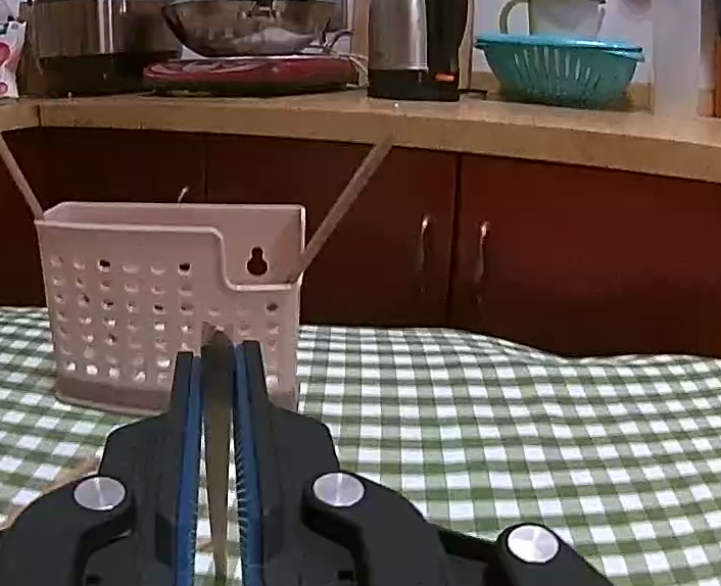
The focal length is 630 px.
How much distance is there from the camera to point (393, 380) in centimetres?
51.5

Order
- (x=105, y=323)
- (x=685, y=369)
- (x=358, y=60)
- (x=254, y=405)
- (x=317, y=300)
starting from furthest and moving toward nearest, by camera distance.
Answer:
(x=358, y=60)
(x=317, y=300)
(x=685, y=369)
(x=105, y=323)
(x=254, y=405)

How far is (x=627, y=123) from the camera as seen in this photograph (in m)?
0.732

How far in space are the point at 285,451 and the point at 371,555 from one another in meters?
0.026

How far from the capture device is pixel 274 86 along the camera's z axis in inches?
36.88

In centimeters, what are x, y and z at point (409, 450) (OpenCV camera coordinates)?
(3.6, 10.8, 42.5)

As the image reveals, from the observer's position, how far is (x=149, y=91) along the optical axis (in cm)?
107.1

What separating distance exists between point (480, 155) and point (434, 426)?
361 millimetres

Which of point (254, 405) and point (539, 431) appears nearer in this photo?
point (254, 405)

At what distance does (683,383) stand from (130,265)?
0.472 metres

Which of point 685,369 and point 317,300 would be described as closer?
point 685,369

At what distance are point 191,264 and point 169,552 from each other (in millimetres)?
342

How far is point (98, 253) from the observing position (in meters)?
0.391

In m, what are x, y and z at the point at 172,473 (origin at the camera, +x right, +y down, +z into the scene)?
(-0.024, 0.025, 0.080)

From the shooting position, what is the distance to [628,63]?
879 mm

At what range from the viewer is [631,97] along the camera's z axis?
3.459ft

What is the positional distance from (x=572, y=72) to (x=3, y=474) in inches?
35.32

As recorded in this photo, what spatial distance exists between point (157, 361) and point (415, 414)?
0.194 meters

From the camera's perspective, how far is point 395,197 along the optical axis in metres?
0.759

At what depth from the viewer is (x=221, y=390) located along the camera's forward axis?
109mm

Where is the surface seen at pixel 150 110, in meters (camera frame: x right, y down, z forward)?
(-0.301, -0.265, 0.849)

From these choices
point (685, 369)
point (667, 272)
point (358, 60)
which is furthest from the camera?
point (358, 60)

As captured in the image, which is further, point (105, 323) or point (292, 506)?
point (105, 323)
